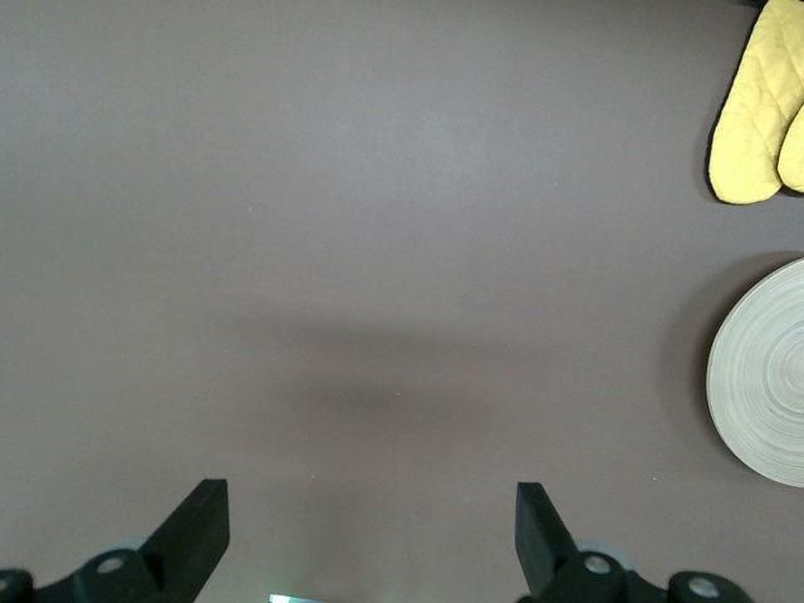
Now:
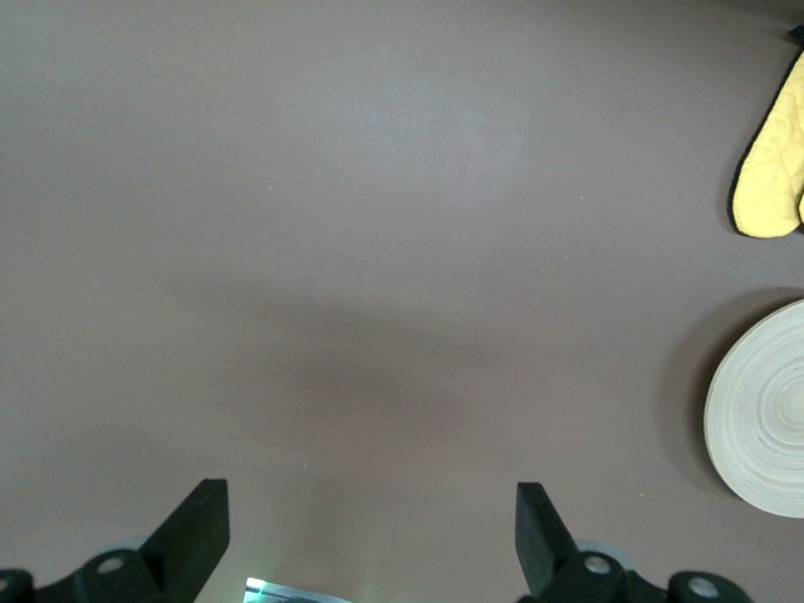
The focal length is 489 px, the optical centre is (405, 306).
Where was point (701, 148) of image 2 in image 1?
[670, 122]
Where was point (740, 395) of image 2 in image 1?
[742, 366]
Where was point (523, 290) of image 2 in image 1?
[507, 282]
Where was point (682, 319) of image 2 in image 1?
[673, 295]
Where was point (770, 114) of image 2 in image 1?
[736, 79]
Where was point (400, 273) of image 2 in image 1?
[383, 278]
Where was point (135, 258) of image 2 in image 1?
[130, 290]
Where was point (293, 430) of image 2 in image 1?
[297, 442]
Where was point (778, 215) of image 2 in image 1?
[757, 179]
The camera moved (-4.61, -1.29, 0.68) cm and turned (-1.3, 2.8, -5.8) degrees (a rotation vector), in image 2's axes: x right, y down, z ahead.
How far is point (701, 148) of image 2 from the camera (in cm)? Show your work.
Same point in image 1: (670, 122)
Lens distortion: small
With the camera's turn undone = (670, 122) rotated by (1.3, -2.8, 5.8) degrees = (659, 140)
Parallax in x = 659 - 701 = -42 px
Pixels from centre = 659 - 405 = 254 px
Depth = (focal length · move right - pixels from centre · move ahead) / parallax = (489 · (-4.61) - 254 · 0.68) / (-42) = (-2254.29 - 172.72) / (-42) = -2427.01 / (-42) = 57.8 cm
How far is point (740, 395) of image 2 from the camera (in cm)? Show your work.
Same point in image 1: (742, 366)
Lens distortion: small
With the camera's turn undone = (742, 366) rotated by (1.3, -2.8, 5.8) degrees = (700, 384)
Parallax in x = 700 - 740 = -40 px
Pixels from centre = 700 - 405 = 295 px
Depth = (focal length · move right - pixels from centre · move ahead) / parallax = (489 · (-4.61) - 295 · 0.68) / (-40) = (-2254.29 - 200.6) / (-40) = -2454.89 / (-40) = 61.4 cm
